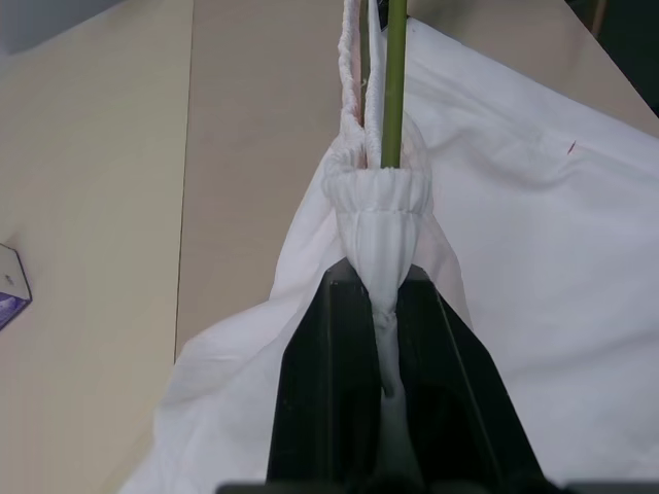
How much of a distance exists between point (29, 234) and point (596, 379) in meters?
0.546

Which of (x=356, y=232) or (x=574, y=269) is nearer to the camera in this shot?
(x=356, y=232)

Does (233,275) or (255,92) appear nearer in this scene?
(233,275)

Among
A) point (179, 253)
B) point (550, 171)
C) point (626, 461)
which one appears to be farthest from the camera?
point (179, 253)

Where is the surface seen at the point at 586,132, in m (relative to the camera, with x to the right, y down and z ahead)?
(0.171, -0.077, 0.265)

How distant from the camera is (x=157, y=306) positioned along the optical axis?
0.339m

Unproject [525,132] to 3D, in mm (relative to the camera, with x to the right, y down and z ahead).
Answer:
(137, -81, 279)

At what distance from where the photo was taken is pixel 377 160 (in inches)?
3.35

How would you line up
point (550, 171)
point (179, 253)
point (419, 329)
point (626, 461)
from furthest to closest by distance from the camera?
point (179, 253)
point (550, 171)
point (626, 461)
point (419, 329)

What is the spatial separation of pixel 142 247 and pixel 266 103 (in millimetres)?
185

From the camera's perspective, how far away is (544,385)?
0.703ft

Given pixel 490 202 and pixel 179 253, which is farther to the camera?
pixel 179 253

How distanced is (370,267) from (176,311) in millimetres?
290

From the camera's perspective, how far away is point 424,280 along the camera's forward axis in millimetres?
73

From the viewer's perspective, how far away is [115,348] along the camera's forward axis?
1.095 ft

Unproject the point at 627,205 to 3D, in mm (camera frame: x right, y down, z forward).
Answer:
(178, -26, 238)

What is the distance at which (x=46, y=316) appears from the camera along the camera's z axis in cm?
38.4

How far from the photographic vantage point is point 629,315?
0.706ft

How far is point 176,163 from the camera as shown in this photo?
1.359 feet

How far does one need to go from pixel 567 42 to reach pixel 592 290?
208 mm

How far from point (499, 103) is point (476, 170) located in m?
0.053

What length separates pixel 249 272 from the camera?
1.051 feet

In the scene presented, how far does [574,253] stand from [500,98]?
12.5cm
